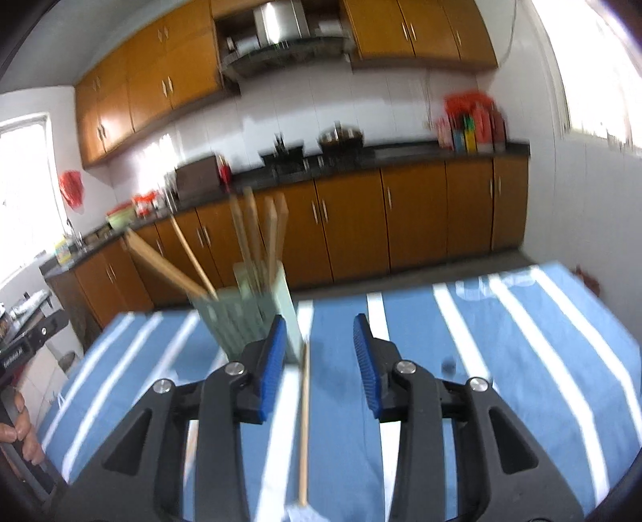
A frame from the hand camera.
**Can you tell how far the spot at (194, 130) is from the camera? In feet, please. Digits only.**
5.4

**Can you tell how far the spot at (362, 170) is from the camera? In feet, please. Digits only.**
4.2

**Can you tell how far the spot at (453, 276) is from the camera? In feet, please. Digits only.**
4.8

**Can you tell how far the spot at (330, 171) is from the camera? In feet, please. Digits only.**
4.3

**Can you tell how far the spot at (260, 353) is from the camera? In feet, please. Digits only.**
0.3

**Can you tell how far the spot at (342, 439) is from the camera? In feet, please. Digits only.**
0.8

